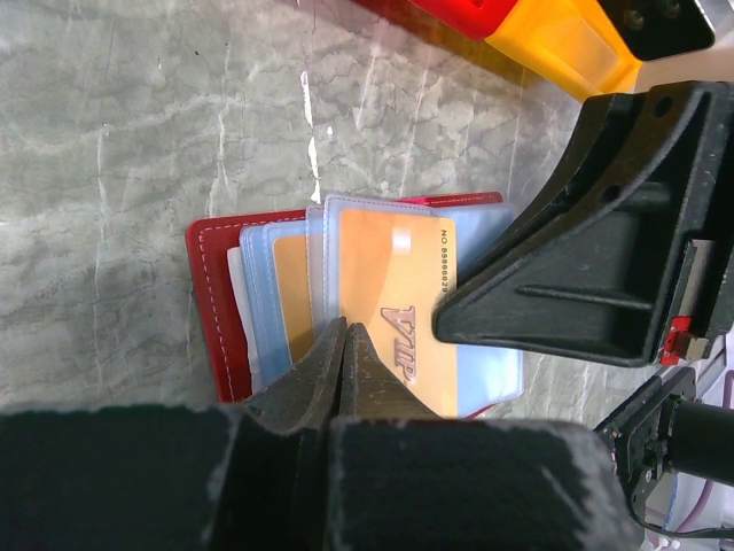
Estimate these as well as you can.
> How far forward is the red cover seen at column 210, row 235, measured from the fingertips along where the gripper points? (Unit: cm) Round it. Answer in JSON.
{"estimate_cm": 1}
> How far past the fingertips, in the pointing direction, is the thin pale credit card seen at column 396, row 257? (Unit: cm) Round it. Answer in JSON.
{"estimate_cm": 3}
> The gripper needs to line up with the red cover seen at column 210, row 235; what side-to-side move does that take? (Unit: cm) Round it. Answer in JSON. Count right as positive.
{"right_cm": -4}
